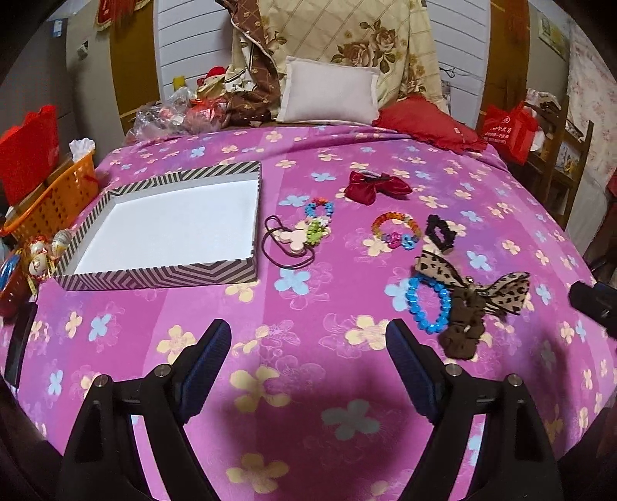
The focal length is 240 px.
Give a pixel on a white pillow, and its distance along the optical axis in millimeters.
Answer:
(330, 93), 767 millimeters

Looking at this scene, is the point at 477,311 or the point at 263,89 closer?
the point at 477,311

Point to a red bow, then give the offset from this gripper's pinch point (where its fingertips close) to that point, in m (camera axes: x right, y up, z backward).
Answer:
(376, 186), offset (0.109, 0.152, -0.228)

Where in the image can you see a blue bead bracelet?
(428,305)

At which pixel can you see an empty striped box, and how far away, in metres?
(162,270), 0.208 metres

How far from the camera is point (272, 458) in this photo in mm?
126

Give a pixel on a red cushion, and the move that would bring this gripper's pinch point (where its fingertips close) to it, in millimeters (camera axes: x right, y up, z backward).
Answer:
[428,125], offset (396, 476, -491)

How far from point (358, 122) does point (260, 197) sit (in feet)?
2.19

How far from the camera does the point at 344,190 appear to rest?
13.92 inches

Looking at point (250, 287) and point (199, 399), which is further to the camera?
point (250, 287)

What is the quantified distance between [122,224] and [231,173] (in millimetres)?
216

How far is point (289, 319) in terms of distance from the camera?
21.3cm

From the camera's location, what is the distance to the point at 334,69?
2.561 ft

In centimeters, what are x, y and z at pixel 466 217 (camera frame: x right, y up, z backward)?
(26.9, 7.0, -33.6)

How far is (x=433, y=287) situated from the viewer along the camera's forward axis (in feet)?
0.78

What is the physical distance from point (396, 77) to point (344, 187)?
0.85m

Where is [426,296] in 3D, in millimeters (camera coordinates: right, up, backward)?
(125, -40, -229)

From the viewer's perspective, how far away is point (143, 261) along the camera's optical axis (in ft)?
0.84

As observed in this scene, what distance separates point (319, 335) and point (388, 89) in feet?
3.56

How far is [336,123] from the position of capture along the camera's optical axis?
31.39 inches

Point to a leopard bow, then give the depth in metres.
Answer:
(510,292), 0.189 metres

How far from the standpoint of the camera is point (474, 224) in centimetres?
32.5

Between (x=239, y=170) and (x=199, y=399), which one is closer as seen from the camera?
(x=199, y=399)
